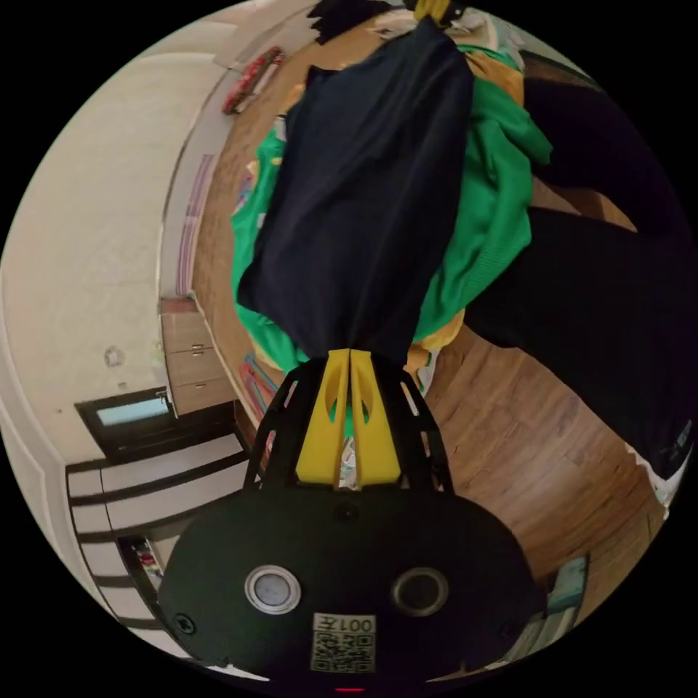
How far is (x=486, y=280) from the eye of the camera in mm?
143

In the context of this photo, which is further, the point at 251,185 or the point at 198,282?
the point at 198,282

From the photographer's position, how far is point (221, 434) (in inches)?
102.33

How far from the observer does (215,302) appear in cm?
93.3

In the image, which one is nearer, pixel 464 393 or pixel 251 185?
pixel 251 185

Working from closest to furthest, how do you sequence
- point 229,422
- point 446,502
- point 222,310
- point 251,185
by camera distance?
point 446,502 → point 251,185 → point 222,310 → point 229,422

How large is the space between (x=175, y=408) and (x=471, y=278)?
2.426 metres

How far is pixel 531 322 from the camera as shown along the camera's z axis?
12.9 cm

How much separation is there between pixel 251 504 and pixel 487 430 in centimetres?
91.5

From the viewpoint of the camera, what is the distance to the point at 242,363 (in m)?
0.700

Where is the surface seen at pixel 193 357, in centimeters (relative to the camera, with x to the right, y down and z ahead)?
(-144.0, 4.0, 151.0)

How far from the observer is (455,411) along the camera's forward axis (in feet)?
2.561

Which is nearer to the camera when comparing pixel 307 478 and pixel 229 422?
pixel 307 478

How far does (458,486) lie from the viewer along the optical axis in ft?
2.604

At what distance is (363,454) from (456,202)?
0.633 feet

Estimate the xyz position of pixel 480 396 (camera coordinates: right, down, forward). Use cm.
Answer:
(50.6, 17.3, 70.4)

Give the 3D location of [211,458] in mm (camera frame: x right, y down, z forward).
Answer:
(-1994, 1487, 2236)

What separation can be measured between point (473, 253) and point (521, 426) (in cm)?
81.6

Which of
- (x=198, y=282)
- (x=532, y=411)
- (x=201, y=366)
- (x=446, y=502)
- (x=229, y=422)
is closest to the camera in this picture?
(x=446, y=502)

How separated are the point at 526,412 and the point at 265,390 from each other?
3.064ft

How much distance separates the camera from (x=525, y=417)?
593mm

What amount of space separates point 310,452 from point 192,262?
6.881 ft

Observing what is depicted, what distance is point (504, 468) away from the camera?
2.140 feet
